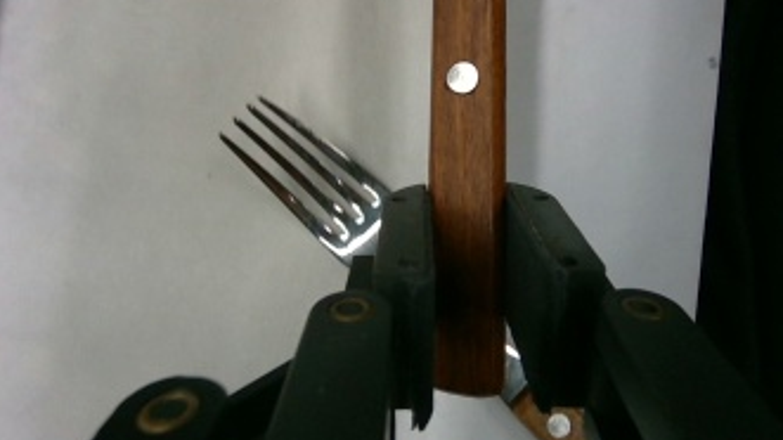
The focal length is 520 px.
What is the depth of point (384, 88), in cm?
15.0
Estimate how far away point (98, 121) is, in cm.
15.3
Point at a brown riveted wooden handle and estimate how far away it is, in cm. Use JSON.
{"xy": [467, 114], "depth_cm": 8.9}
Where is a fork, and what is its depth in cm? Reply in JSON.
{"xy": [344, 230], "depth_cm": 14.7}
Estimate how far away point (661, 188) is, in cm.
14.4
